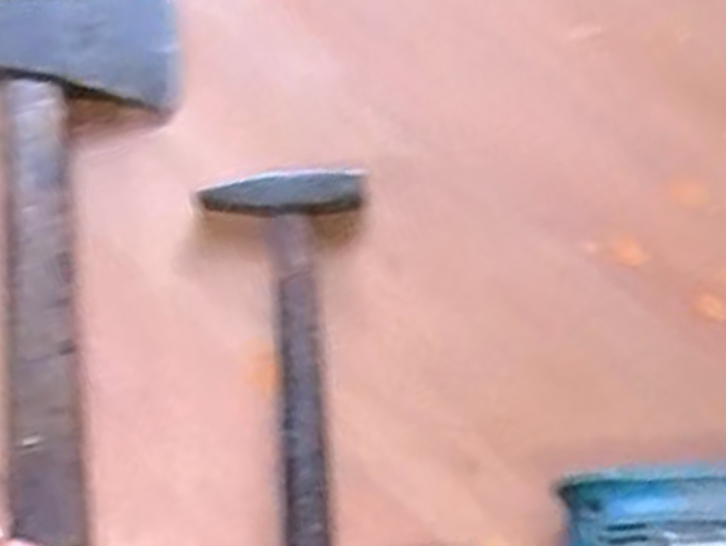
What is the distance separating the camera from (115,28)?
0.70 metres

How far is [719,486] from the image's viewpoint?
56.2cm

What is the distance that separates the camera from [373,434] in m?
0.63

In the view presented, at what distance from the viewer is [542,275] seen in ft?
2.16

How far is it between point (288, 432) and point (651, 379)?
0.19 meters

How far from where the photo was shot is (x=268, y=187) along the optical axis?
2.169 feet

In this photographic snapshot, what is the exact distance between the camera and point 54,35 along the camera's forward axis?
2.260 ft

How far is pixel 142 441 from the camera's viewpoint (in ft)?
2.10

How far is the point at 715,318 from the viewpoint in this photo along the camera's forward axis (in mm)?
653

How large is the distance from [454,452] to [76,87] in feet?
0.95

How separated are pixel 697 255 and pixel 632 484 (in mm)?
155

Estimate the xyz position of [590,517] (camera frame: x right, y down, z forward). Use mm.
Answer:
(107, 115, 571)

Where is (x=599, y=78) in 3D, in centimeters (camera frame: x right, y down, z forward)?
(13.5, -11.1, 69.4)

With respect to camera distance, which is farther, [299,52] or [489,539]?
[299,52]

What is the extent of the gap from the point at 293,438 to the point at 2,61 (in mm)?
266

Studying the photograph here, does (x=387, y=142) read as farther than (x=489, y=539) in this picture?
Yes

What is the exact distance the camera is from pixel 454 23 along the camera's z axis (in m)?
0.71

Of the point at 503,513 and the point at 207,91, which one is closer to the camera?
the point at 503,513

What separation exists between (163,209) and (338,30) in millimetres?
147

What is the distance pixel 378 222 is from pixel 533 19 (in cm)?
15.4

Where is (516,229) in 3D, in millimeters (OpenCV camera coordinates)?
(85, -24, 669)
